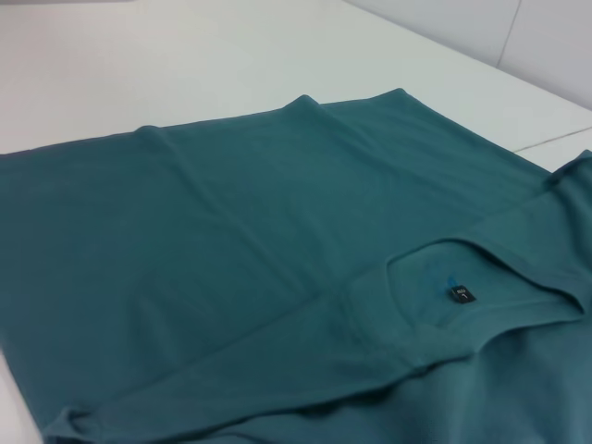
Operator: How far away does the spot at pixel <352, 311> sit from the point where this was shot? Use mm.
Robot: About 359 mm.
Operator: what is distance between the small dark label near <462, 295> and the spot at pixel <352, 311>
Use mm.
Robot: About 84 mm.
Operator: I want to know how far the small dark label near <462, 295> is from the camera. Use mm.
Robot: About 389 mm.
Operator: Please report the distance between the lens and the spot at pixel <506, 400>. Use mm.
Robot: About 317 mm.
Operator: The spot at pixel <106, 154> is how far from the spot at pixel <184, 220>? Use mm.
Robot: About 109 mm.
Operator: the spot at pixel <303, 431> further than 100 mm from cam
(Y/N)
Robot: Y.
